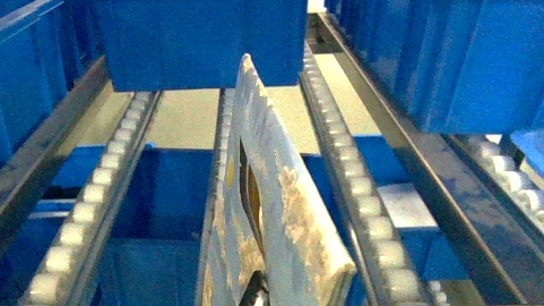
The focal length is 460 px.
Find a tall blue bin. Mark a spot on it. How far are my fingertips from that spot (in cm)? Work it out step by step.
Where the fingertips would meet: at (268, 289), depth ≈ 10.0 cm
Tall blue bin: at (170, 32), depth ≈ 71.6 cm
Ahead = object depth - fingertip depth = 71.6 - 10.0 = 61.6 cm
Right of the fingertips ≈ -10.0 cm
Down from the fingertips ≈ -26.5 cm
Straight-line distance = sqrt(ahead^2 + right^2 + down^2) = sqrt(61.6^2 + (-10.0)^2 + (-26.5)^2) = 67.8 cm
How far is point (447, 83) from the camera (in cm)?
49.8
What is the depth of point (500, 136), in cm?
56.1
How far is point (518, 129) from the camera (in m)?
0.532
